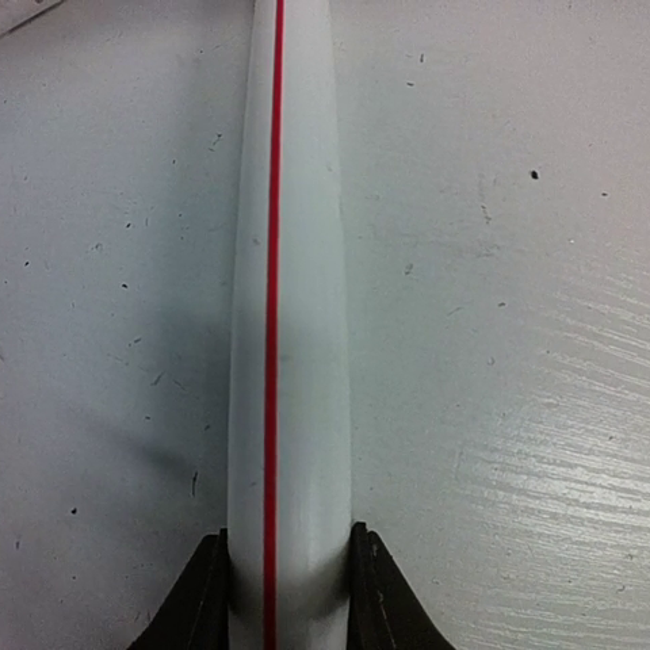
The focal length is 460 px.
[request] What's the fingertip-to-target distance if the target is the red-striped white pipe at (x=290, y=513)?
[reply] 14 millimetres
